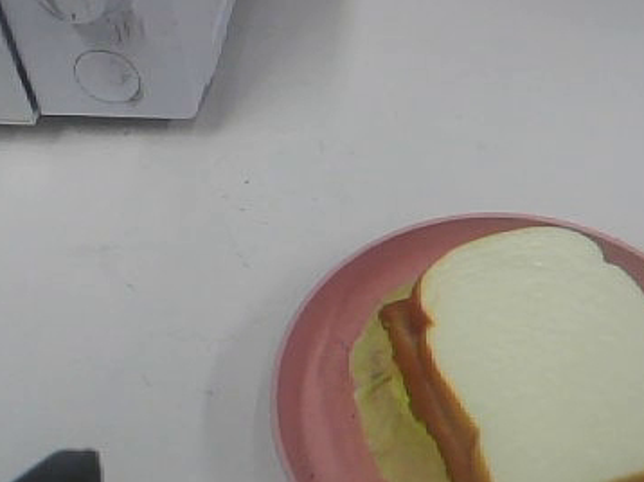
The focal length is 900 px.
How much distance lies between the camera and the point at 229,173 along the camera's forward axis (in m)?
0.53

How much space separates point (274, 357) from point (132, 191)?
0.484ft

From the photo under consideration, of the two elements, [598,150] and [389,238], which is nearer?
[389,238]

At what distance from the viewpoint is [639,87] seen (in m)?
0.57

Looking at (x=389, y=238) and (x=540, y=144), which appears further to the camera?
(x=540, y=144)

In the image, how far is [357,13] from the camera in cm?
63.8

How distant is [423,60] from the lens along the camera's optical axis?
59.7 cm

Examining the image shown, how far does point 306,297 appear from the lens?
42.2 centimetres

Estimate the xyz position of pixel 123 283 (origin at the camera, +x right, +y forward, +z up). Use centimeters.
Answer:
(-10.3, 47.4, -2.2)

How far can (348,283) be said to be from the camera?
1.423 feet

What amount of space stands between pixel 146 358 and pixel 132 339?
0.01 metres

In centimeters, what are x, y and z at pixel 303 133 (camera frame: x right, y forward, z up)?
(-1.1, 55.1, 6.5)

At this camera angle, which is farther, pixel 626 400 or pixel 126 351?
pixel 126 351

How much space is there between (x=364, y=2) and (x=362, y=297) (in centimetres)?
28.8

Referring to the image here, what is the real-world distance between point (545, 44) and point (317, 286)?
0.920 ft

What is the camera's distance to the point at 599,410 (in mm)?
346

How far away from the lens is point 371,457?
38.2 cm
